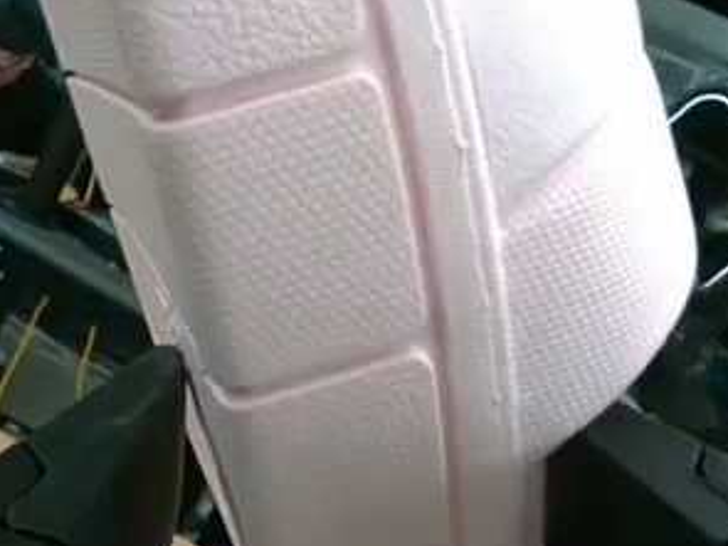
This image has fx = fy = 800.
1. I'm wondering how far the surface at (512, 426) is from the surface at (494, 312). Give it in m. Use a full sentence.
The straight-line distance between the surface at (494, 312) and the surface at (512, 426) is 0.011 m.
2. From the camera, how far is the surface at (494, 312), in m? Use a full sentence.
As far as I can tell, the surface at (494, 312) is 0.083 m from the camera.
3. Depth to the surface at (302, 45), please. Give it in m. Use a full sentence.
The distance between the camera and the surface at (302, 45) comes out to 0.072 m.
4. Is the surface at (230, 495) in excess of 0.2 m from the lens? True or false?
False.
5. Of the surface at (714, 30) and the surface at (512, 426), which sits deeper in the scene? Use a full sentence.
Given the surface at (714, 30) and the surface at (512, 426), the farther one from the lens is the surface at (714, 30).
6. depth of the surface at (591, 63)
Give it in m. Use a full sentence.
The surface at (591, 63) lies at roughly 0.084 m from the camera.
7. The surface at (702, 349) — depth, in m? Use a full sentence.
In this image, the depth of the surface at (702, 349) is roughly 0.203 m.
